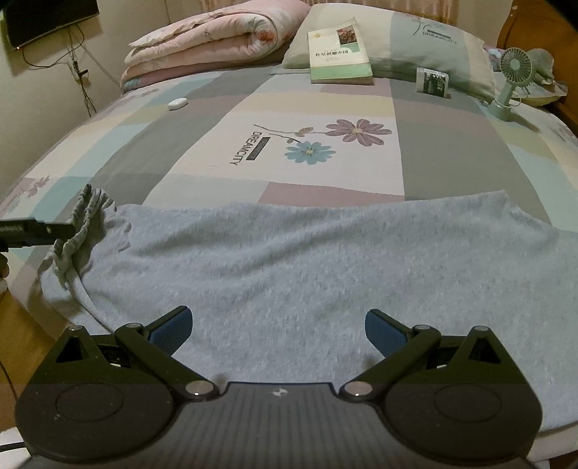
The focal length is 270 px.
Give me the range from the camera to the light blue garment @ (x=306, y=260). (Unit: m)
Close to 0.246 metres.
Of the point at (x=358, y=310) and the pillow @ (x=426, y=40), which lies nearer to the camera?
The nearer one is the point at (x=358, y=310).
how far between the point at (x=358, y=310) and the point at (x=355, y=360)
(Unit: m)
Around 0.043 metres, point to point.
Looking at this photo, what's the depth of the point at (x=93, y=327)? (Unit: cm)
20.1 centimetres, roughly.
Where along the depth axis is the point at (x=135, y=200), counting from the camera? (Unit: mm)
Around 358 millimetres.
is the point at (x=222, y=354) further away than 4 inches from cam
yes
